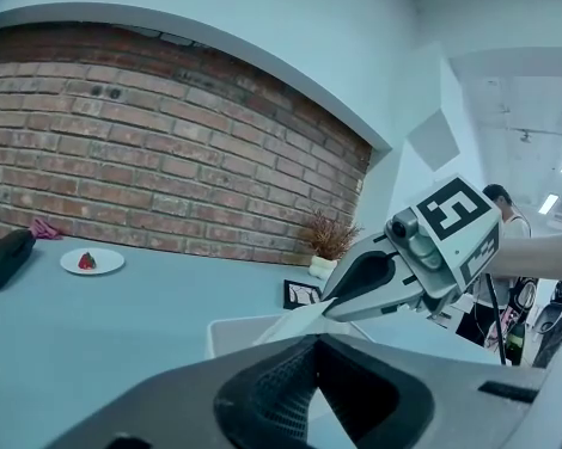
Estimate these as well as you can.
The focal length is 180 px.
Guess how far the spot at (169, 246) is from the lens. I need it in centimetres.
Roughly 55.7 centimetres from the viewpoint.
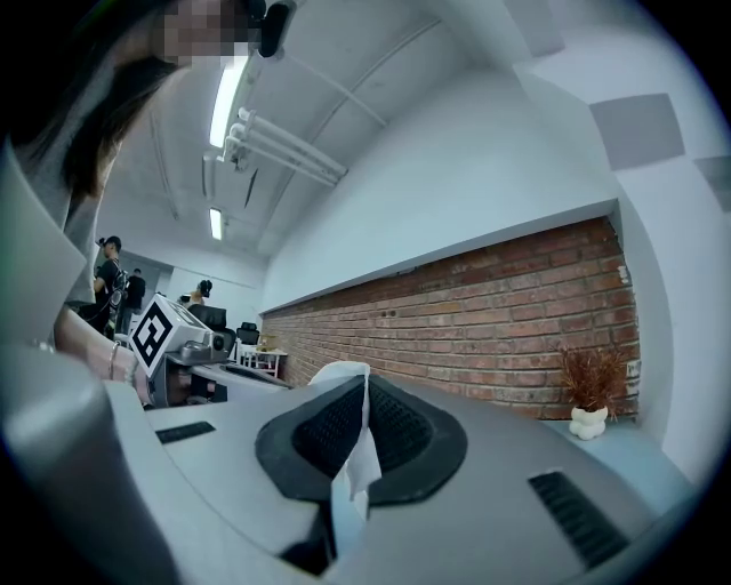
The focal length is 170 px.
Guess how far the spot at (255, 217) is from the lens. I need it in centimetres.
Roughly 290.9 centimetres from the viewpoint.
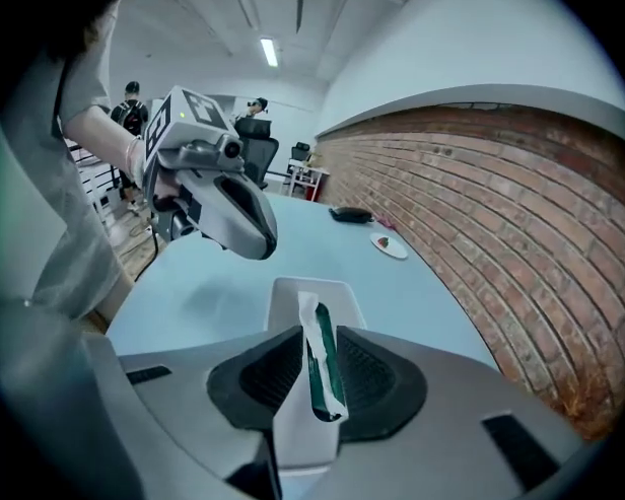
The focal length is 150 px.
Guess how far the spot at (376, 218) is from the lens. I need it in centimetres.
Roughly 78.0 centimetres from the viewpoint.
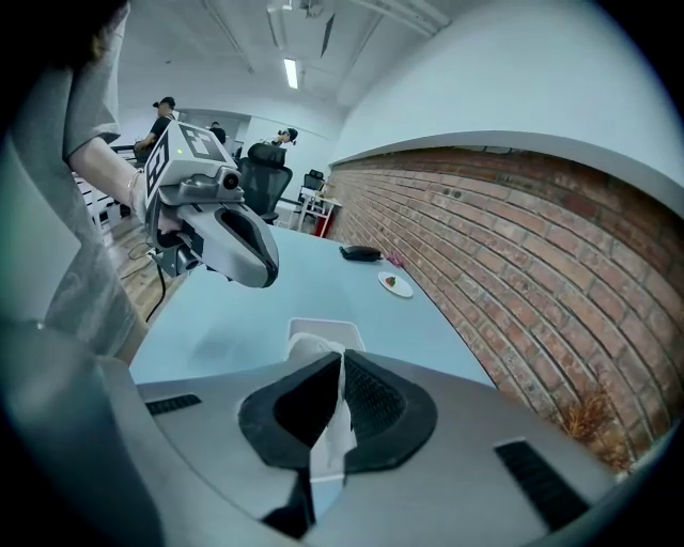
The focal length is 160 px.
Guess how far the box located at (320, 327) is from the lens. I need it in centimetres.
Roughly 26.4 centimetres from the viewpoint.
